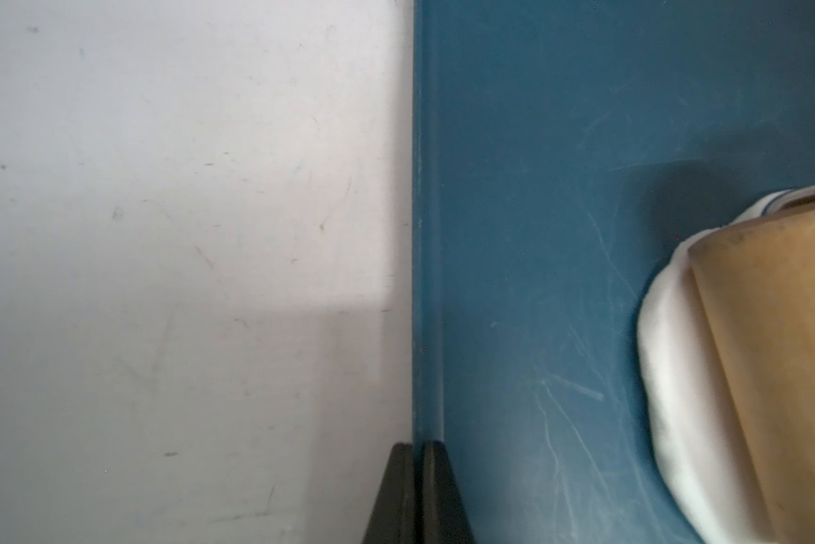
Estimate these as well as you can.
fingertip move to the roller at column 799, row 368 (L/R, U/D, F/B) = right: 0.087 m, up: 0.037 m, back: 0.006 m
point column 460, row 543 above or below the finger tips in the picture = below
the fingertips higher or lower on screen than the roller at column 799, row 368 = lower
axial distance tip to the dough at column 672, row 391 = 0.007 m
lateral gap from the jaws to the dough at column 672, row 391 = right: 0.073 m
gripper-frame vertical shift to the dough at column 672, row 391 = up: 0.018 m
